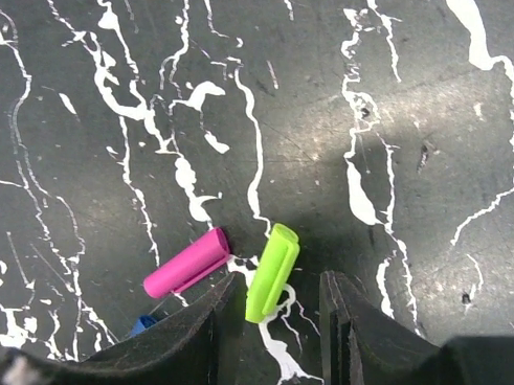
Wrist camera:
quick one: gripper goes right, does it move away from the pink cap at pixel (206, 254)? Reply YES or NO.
YES.
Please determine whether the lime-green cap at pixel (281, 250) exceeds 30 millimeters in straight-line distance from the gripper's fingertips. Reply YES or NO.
NO.
